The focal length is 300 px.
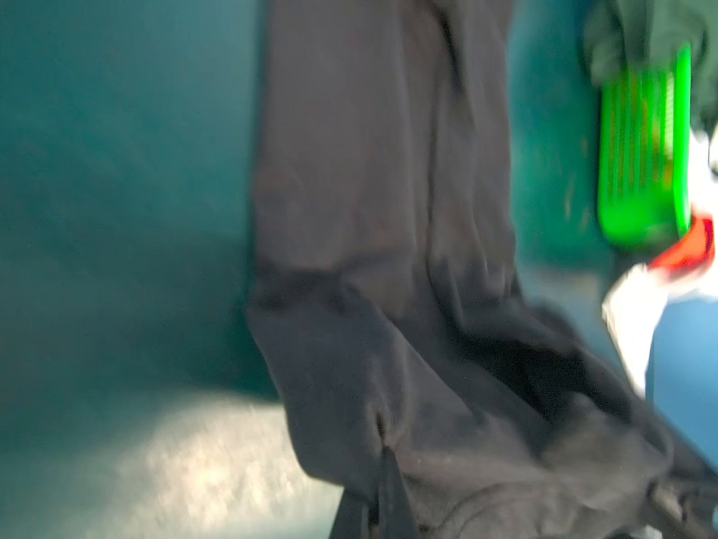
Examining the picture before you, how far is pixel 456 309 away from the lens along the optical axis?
0.667ft

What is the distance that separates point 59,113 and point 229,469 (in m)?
0.181

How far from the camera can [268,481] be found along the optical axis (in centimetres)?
17.6

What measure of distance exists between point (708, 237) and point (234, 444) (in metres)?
0.549

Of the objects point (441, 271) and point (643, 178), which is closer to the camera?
point (441, 271)

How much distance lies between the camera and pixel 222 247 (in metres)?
0.170

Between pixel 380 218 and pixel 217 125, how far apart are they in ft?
0.338

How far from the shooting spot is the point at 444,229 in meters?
0.222

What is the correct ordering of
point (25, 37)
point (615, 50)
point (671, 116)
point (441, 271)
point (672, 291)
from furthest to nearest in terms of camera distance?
point (672, 291) → point (615, 50) → point (671, 116) → point (441, 271) → point (25, 37)

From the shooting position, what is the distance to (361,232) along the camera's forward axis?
0.600 feet

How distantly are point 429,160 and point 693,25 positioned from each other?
1.229ft

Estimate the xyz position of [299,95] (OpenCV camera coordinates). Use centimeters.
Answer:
(-3.4, -9.4, 18.1)

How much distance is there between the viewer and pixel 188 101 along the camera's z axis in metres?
0.167

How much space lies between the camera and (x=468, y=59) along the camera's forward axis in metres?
0.233

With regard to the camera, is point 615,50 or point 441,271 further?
point 615,50

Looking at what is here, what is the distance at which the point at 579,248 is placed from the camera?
37.9cm

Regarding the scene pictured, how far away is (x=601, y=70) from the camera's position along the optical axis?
0.397 metres

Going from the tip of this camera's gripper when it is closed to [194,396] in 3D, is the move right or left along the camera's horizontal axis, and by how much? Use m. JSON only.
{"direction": "left", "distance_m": 0.090}

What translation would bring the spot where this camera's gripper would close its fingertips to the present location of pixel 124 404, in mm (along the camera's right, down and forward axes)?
(-115, 6, 54)

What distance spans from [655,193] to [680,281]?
0.144 metres

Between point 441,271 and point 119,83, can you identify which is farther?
point 441,271

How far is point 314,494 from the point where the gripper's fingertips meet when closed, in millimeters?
130

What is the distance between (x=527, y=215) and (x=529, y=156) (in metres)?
0.064

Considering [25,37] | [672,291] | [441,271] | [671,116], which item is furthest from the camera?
[672,291]

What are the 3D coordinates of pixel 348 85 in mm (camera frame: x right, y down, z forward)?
(-6, -104, 188)

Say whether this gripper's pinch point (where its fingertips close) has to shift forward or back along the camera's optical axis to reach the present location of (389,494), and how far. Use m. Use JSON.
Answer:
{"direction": "back", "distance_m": 0.021}

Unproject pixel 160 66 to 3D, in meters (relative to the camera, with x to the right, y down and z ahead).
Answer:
(-0.101, -0.097, 0.162)
